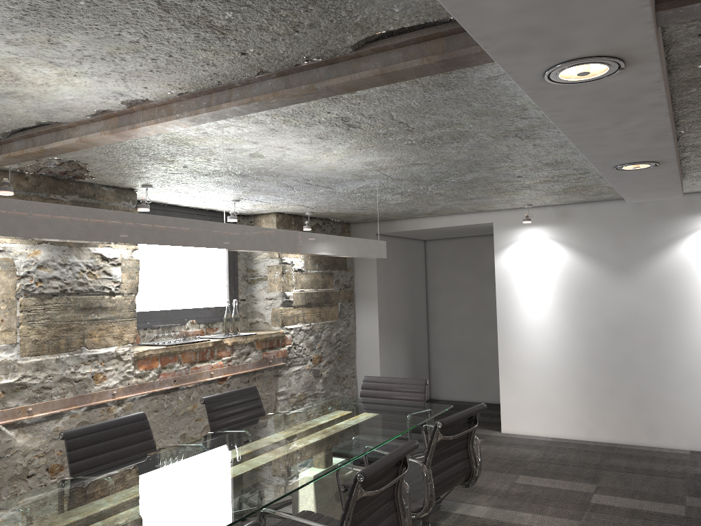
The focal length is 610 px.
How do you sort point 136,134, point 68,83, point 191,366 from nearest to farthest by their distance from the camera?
point 68,83 → point 136,134 → point 191,366

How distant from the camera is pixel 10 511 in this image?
210cm

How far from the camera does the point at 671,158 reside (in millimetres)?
2889

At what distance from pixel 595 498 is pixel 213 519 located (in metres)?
3.01

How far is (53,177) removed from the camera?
3.60m

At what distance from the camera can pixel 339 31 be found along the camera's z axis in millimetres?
1664

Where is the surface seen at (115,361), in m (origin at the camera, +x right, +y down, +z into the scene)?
(-1.51, 0.63, 3.90)

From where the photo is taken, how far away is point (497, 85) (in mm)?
2170

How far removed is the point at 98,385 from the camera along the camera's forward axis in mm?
3778

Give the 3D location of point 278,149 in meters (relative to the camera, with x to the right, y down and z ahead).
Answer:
(-0.36, -0.57, 3.05)

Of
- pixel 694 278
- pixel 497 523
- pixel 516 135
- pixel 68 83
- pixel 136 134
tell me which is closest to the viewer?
pixel 68 83

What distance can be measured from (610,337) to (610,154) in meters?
3.09

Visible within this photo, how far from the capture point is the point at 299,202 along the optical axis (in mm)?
4946

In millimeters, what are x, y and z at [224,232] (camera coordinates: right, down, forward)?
(-540, -130, 2597)

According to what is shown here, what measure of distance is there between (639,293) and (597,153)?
119 inches

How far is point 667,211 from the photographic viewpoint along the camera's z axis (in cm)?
518

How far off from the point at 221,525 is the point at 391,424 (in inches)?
57.9

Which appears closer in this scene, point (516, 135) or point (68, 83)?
point (68, 83)

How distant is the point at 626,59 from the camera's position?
5.14 feet

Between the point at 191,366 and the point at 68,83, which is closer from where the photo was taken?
the point at 68,83

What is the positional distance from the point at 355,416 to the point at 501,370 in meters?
2.78

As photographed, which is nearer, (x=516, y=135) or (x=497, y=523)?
(x=516, y=135)

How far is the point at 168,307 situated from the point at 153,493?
274 cm
